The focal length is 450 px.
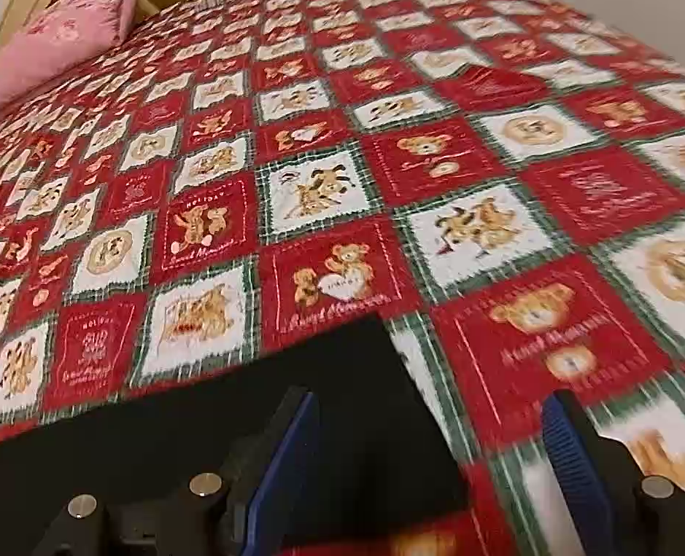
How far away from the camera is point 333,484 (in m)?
0.180

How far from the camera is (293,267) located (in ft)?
0.934

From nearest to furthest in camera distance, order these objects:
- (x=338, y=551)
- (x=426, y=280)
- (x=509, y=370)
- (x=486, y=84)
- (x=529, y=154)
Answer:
(x=338, y=551) < (x=509, y=370) < (x=426, y=280) < (x=529, y=154) < (x=486, y=84)

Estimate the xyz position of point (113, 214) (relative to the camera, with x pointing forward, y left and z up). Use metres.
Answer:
(0.404, 0.231, 0.061)

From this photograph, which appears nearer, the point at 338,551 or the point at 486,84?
the point at 338,551

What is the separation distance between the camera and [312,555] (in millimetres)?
159

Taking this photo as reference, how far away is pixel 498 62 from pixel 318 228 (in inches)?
11.81

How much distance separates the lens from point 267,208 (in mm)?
336

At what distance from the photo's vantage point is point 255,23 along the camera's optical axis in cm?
76.9

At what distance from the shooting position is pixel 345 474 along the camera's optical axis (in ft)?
0.599

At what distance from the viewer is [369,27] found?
59.2 cm

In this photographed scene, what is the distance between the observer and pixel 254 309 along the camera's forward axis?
0.883 feet

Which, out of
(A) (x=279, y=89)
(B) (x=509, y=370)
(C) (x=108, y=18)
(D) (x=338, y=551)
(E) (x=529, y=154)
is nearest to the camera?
(D) (x=338, y=551)

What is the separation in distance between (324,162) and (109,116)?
1.561 feet

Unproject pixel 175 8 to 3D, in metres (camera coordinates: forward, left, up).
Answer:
(1.254, 0.610, 0.891)

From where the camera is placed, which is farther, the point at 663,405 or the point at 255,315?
the point at 255,315

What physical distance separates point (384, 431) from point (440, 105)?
30.3 centimetres

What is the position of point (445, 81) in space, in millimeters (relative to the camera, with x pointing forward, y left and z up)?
(415, -98, 200)

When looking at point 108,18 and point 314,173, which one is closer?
point 314,173

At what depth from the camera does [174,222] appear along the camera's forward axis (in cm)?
35.8

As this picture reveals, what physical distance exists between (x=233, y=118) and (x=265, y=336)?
311 millimetres

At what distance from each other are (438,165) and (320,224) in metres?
0.097

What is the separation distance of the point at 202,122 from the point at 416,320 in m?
0.385
